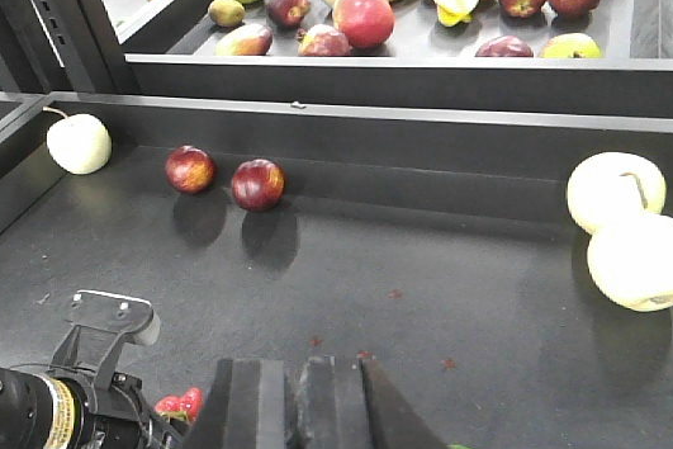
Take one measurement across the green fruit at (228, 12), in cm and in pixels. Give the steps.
Physical size: about 6.9 cm
Edge pixels: (208, 12), (243, 12)
Size in the image = 243 - 208 = 35 px
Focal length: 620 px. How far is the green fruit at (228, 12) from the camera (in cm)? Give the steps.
Distance from the camera = focal length * physical size / size in the image = 620 * 6.9 / 35 = 122.2 cm
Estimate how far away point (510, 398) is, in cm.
51.0
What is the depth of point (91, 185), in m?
0.88
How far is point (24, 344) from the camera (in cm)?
66.7
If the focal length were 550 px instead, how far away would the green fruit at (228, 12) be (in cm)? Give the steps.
Distance from the camera = focal length * physical size / size in the image = 550 * 6.9 / 35 = 108.4 cm
